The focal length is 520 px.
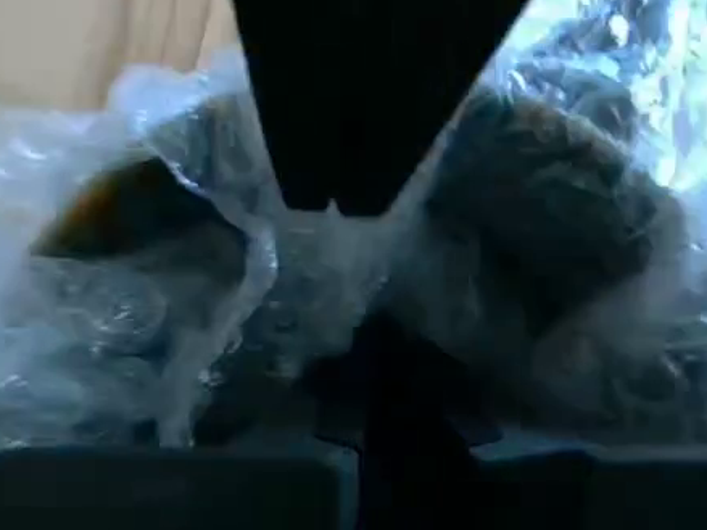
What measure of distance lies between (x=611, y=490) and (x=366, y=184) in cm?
4.8

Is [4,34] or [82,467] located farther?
[4,34]

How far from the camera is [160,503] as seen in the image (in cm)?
3.4

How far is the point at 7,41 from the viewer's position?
127mm

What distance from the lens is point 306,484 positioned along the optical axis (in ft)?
0.11

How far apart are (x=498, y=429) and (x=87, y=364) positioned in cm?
7.7

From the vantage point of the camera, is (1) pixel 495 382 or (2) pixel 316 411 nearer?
(2) pixel 316 411

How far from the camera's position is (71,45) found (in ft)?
0.42

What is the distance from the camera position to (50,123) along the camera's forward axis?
0.13 metres

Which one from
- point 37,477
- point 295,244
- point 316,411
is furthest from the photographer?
point 295,244

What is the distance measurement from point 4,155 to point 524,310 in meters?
0.13

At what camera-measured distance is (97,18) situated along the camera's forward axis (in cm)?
12.9

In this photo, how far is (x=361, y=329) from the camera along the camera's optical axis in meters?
0.10

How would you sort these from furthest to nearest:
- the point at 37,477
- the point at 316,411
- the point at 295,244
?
the point at 295,244 → the point at 316,411 → the point at 37,477

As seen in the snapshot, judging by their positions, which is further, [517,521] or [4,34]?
[4,34]

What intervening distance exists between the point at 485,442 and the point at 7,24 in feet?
0.48

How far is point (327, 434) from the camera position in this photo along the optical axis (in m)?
0.06

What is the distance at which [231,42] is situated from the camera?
0.13 meters

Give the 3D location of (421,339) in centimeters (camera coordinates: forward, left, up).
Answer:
(9.4, -1.2, -1.3)

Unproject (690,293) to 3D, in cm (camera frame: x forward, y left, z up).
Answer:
(9.4, -6.0, -0.5)

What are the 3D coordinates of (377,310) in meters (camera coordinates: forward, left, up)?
(0.101, -0.005, -0.009)

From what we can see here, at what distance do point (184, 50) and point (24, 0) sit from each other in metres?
0.04

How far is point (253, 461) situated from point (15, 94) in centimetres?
13.6
